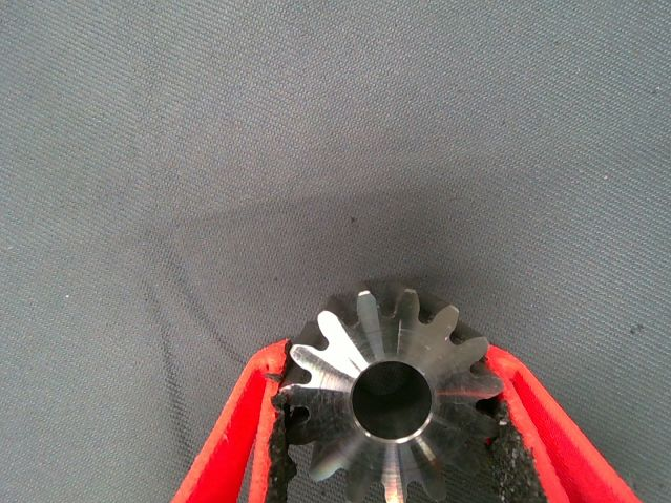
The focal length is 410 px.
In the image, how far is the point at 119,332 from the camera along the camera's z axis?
108 millimetres

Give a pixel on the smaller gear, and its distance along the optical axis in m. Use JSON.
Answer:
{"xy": [391, 403], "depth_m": 0.079}

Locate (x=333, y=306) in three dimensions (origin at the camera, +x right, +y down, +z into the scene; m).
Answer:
(0.000, 0.010, 0.078)

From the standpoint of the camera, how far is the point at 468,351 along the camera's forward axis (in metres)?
0.074

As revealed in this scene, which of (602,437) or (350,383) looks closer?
(350,383)

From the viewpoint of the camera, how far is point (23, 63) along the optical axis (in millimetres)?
108

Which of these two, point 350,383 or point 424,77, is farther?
point 424,77

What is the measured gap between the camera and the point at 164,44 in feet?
0.347

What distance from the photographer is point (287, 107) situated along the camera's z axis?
0.104 m

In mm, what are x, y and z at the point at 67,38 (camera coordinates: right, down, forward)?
(-69, -55, 107)

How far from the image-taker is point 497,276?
10.3 centimetres

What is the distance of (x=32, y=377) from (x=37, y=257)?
32 millimetres

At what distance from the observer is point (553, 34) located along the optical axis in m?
0.102

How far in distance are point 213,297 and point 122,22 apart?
0.245 feet

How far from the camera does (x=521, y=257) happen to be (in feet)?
0.336

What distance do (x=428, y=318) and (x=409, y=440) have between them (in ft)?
0.074
